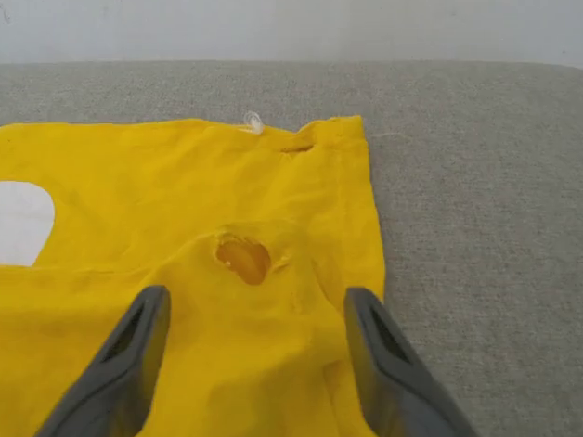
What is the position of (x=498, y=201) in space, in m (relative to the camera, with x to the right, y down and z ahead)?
(0.099, -0.008, 0.229)

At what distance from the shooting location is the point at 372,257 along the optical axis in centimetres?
18.8

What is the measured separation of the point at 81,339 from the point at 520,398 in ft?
0.50

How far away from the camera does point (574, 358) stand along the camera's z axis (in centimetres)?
16.9

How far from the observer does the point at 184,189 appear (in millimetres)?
217

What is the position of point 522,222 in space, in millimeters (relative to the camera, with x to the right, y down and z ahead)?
(107, 2, 220)

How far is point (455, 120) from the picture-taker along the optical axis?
0.29m

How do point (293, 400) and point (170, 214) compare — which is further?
point (170, 214)

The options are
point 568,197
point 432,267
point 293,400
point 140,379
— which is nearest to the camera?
point 140,379

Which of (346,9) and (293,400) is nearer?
(293,400)

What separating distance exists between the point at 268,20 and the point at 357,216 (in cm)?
31.5

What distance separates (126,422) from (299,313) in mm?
86

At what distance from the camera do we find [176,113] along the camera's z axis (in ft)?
0.91

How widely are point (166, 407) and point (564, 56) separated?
1.649 ft

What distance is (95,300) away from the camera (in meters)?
0.16

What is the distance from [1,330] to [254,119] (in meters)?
0.15

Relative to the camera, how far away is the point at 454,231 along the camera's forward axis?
0.693 feet

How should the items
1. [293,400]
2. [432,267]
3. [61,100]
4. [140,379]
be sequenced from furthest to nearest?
[61,100]
[432,267]
[293,400]
[140,379]

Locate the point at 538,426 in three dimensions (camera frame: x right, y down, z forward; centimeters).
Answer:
(8.1, 6.8, 15.0)

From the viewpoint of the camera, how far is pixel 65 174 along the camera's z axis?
22.2cm

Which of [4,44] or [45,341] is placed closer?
[45,341]

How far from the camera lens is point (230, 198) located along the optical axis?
214 mm

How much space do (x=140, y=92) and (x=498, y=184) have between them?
0.735 ft
